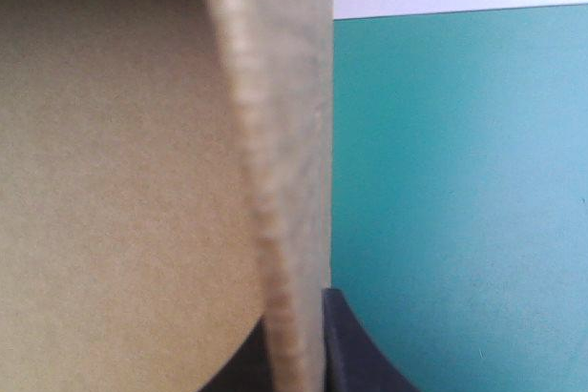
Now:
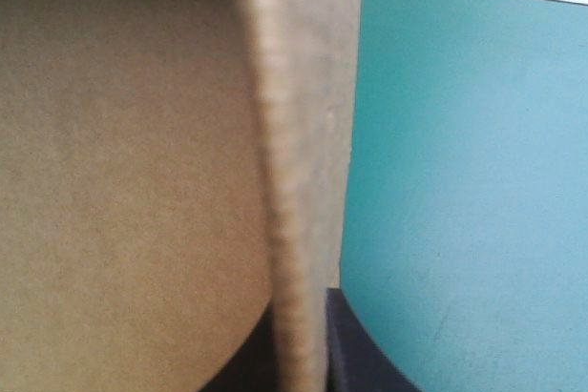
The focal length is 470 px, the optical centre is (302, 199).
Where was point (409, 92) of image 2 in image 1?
[358, 100]
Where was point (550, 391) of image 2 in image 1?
[465, 283]
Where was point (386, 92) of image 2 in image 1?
[342, 103]
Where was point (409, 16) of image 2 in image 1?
[355, 46]
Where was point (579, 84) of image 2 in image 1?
[476, 69]
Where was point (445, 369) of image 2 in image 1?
[394, 282]
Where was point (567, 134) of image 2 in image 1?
[469, 106]
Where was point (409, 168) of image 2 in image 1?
[362, 152]
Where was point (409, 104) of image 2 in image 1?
[359, 108]
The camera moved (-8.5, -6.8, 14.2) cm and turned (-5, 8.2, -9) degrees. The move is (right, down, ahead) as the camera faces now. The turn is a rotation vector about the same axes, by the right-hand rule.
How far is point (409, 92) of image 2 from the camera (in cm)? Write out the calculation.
Same point in image 1: (358, 100)
Lens distortion: small
Corrected for the turn = (358, 100) rotated by (5, -8.2, 9) degrees = (309, 62)
Shift in x = 309 - 409 = -100 px
Pixels from centre = 309 - 302 = 7 px
Depth = (focal length * move right - pixels from centre * move ahead) / shift = (470 * (-8.5) - 7 * 14.2) / (-100) = (-3995 - 99.4) / (-100) = -4094.4 / (-100) = 40.9 cm
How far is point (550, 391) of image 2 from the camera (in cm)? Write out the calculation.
Same point in image 1: (465, 283)
Lens distortion: small
Corrected for the turn = (465, 283) rotated by (5, -8.2, 9) degrees = (380, 257)
Shift in x = 380 - 550 = -170 px
Pixels from centre = 380 - 302 = 78 px
Depth = (focal length * move right - pixels from centre * move ahead) / shift = (470 * (-8.5) - 78 * 14.2) / (-170) = (-3995 - 1107.6) / (-170) = -5102.6 / (-170) = 30.0 cm
